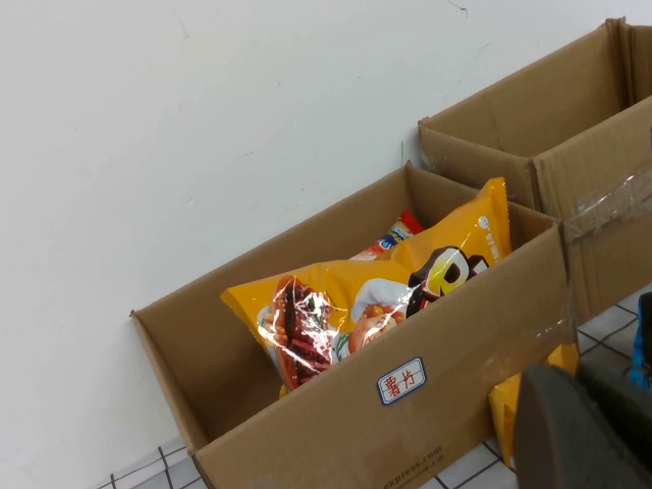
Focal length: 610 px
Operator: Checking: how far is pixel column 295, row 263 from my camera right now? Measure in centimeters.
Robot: Roughly 61 centimeters.
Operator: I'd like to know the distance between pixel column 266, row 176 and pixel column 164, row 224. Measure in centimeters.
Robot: Estimated: 10 centimeters.
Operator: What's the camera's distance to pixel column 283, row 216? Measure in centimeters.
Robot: Somewhere near 60 centimeters.
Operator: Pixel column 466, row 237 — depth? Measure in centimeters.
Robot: Roughly 47 centimeters.
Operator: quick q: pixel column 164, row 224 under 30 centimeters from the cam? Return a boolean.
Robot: False
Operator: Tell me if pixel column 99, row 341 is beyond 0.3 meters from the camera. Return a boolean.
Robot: True
